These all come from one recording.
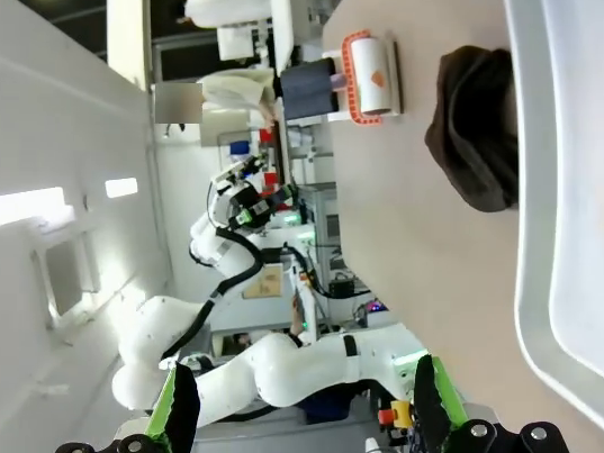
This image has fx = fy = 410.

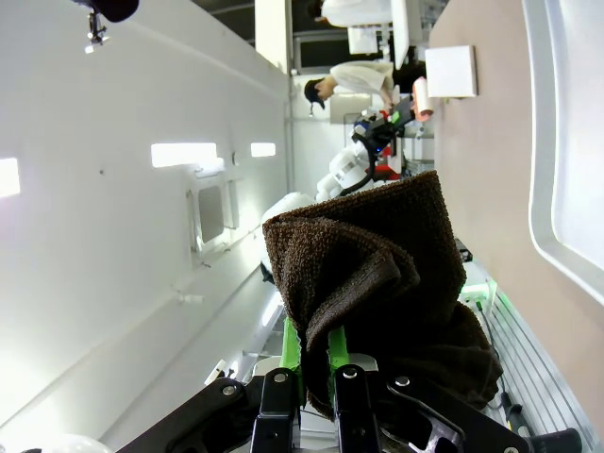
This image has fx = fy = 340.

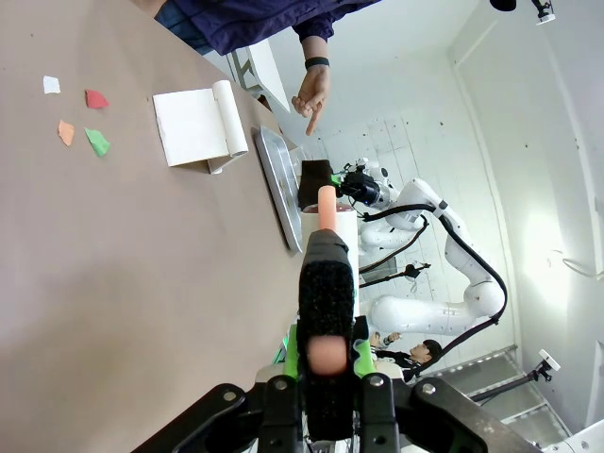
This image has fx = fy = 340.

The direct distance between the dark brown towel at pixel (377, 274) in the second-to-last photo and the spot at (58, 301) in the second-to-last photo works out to 2.05 metres.
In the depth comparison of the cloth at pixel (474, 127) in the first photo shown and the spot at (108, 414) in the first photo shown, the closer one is the cloth at pixel (474, 127) in the first photo shown.
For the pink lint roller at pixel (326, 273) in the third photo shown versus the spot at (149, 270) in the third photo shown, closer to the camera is the pink lint roller at pixel (326, 273) in the third photo shown.
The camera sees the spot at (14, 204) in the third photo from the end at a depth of 2.19 metres.
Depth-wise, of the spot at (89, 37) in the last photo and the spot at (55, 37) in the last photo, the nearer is the spot at (55, 37) in the last photo.
